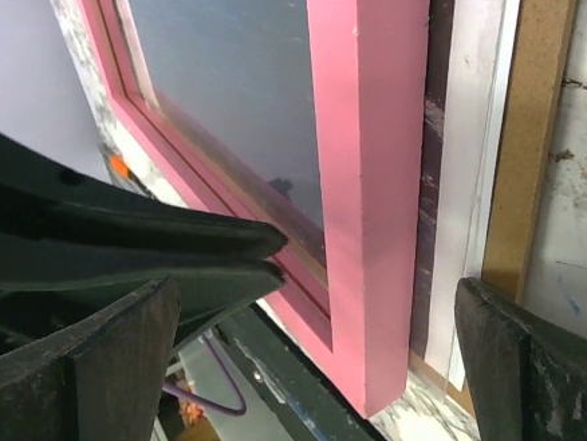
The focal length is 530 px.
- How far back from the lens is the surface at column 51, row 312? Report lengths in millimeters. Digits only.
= 193
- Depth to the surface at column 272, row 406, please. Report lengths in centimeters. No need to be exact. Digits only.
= 46
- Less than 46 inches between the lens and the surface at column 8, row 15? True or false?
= True
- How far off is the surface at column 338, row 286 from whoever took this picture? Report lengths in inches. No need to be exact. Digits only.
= 7
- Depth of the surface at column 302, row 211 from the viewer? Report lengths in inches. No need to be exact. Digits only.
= 8
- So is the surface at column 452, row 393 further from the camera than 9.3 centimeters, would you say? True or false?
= True
